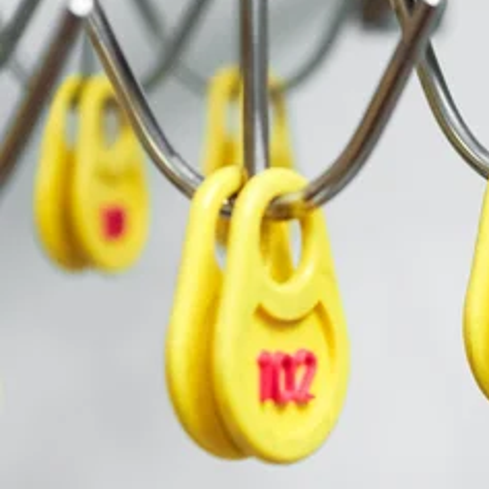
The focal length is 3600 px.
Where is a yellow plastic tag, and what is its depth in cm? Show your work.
Pixel: (279, 333)
Edge pixels: (273, 168), (283, 461)
Apparent size = sqrt((283 - 273)^2 + (461 - 168)^2) = 293 px
Actual size ≈ 6.9 cm
Distance from the camera = focal length * actual size / apparent size = 3600 * 6.9 / 293 = 84.8 cm
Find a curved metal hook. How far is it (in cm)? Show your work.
Pixel: (188, 172)
Edge pixels: (114, 89), (390, 110)
Apparent size = sqrt((390 - 114)^2 + (110 - 89)^2) = 277 px
Actual size ≈ 6.7 cm
Distance from the camera = focal length * actual size / apparent size = 3600 * 6.7 / 277 = 87.1 cm
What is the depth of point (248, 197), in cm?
84.1
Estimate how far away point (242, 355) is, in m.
0.825
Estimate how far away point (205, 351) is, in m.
0.829
